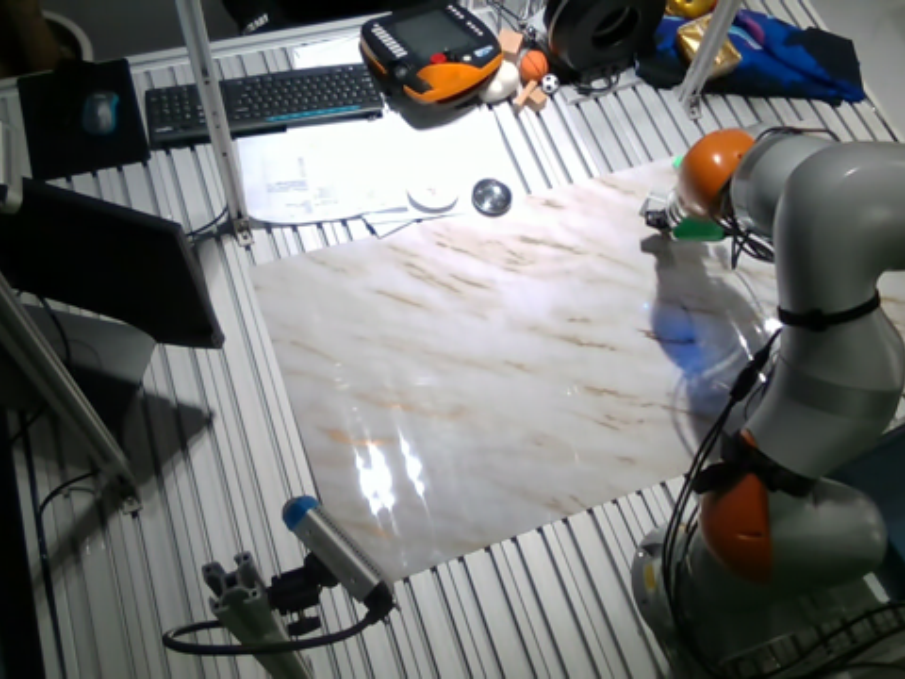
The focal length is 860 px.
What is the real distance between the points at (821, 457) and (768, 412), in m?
0.074
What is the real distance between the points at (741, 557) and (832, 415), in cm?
19.3
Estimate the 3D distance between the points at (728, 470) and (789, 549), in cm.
10.7
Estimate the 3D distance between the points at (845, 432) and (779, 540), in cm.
14.1
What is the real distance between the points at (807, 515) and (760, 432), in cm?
10.4
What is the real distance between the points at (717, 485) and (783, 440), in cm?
9.6
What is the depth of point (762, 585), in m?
0.984
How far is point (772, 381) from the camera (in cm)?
98.1
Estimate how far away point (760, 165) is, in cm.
105.2
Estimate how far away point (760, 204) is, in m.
1.046
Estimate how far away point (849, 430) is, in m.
0.921
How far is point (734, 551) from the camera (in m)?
0.977
